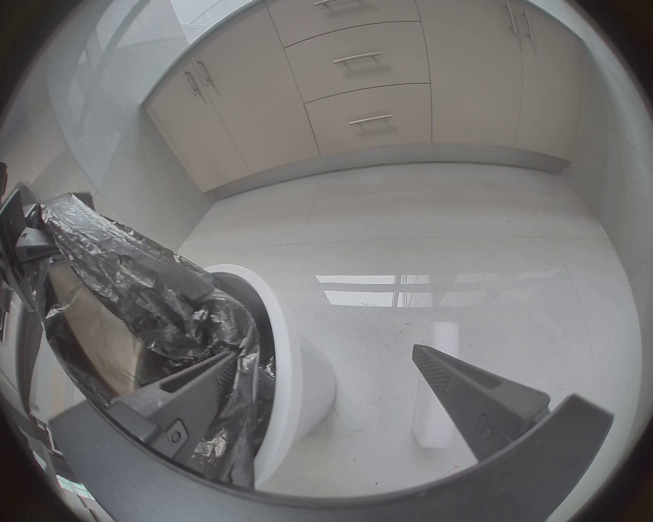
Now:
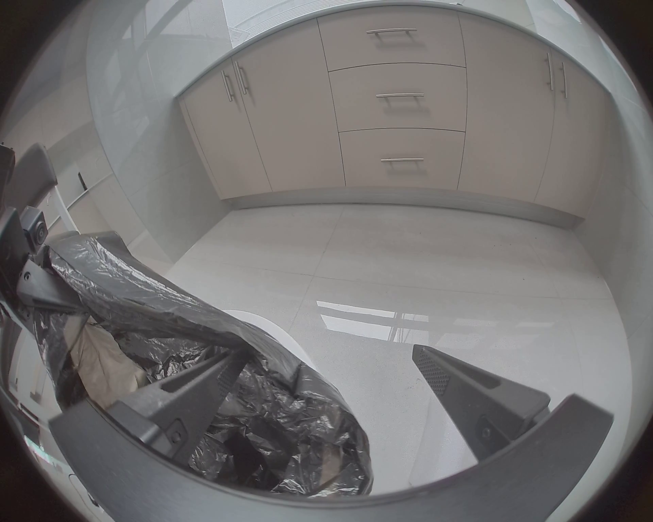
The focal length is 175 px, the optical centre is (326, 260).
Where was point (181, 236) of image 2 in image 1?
[171, 235]
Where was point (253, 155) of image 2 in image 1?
[226, 142]
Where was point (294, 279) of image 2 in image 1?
[281, 250]
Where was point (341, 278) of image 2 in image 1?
[325, 241]
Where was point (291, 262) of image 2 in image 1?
[277, 235]
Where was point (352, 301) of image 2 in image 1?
[337, 260]
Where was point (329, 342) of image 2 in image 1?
[318, 301]
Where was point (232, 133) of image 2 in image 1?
[202, 125]
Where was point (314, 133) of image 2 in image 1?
[280, 108]
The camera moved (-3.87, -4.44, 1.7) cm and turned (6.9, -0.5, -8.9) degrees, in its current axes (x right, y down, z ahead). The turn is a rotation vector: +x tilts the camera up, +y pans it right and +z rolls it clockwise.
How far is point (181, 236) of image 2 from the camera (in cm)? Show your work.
Match in image 1: (171, 235)
Lens distortion: too large to triangulate
Depth by eye: about 76.0 cm
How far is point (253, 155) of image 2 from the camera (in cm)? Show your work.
Match in image 1: (226, 142)
Lens distortion: too large to triangulate
Depth by eye: about 70.8 cm
